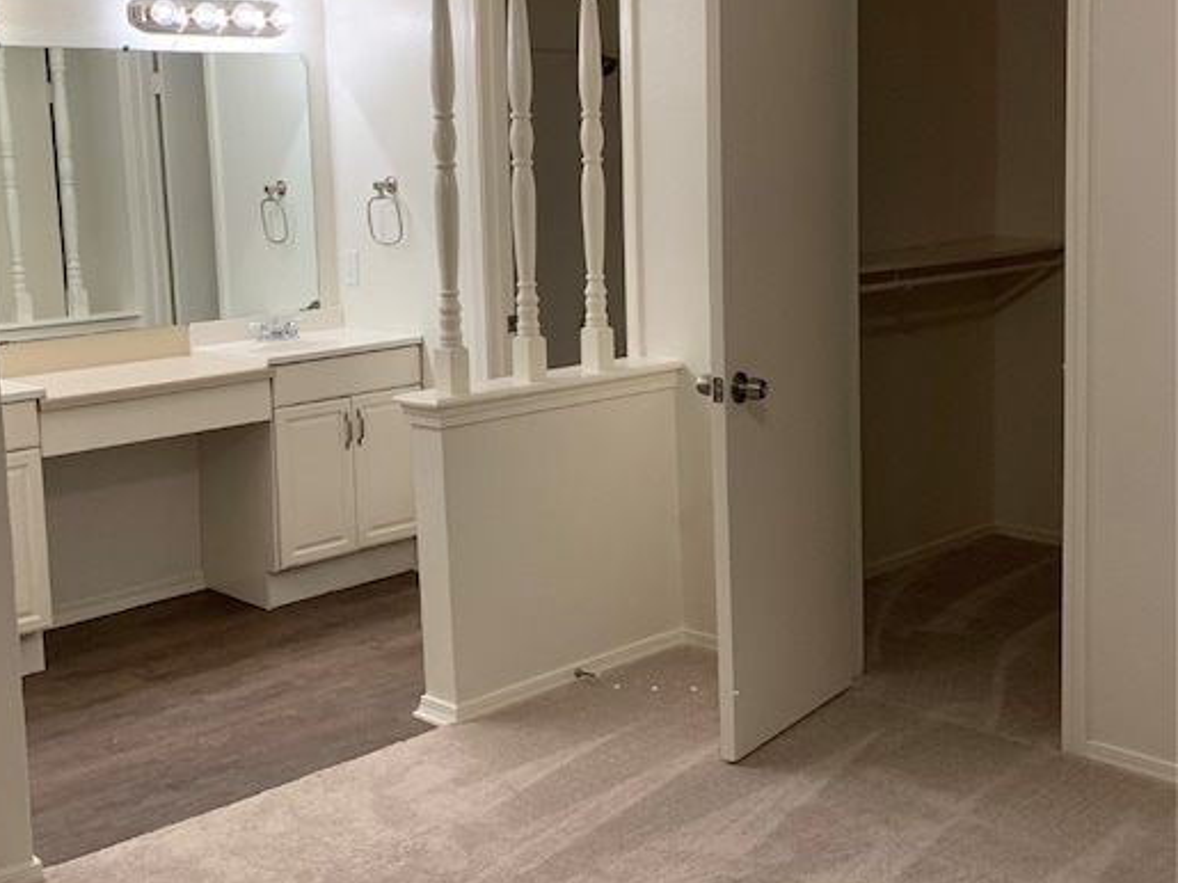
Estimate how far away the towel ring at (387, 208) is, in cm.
523.2
